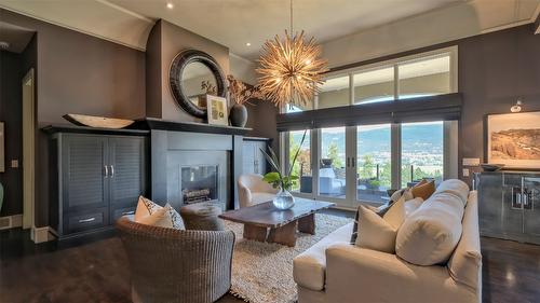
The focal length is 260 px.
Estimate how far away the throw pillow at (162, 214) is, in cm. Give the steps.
Edges: (134, 213), (184, 225)
True span ~ 39.3 cm
Span in pixels = sqrt((184 - 134)**2 + (225 - 213)**2) = 51 px
Distance = focal length * true span / span in pixels = 260 * 39.3 / 51 = 200.4 cm
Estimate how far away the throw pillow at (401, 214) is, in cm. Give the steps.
Edges: (419, 197), (391, 226)
True span ~ 27.4 cm
Span in pixels = sqrt((419 - 391)**2 + (226 - 197)**2) = 40 px
Distance = focal length * true span / span in pixels = 260 * 27.4 / 40 = 178.1 cm
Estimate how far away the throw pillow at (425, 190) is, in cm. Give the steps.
Edges: (411, 189), (435, 189)
True span ~ 25.1 cm
Span in pixels = 435 - 411 = 24 px
Distance = focal length * true span / span in pixels = 260 * 25.1 / 24 = 271.9 cm
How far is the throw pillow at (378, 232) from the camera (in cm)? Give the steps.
Edges: (372, 210), (368, 248)
True span ~ 24.4 cm
Span in pixels = sqrt((372 - 368)**2 + (248 - 210)**2) = 38 px
Distance = focal length * true span / span in pixels = 260 * 24.4 / 38 = 166.9 cm
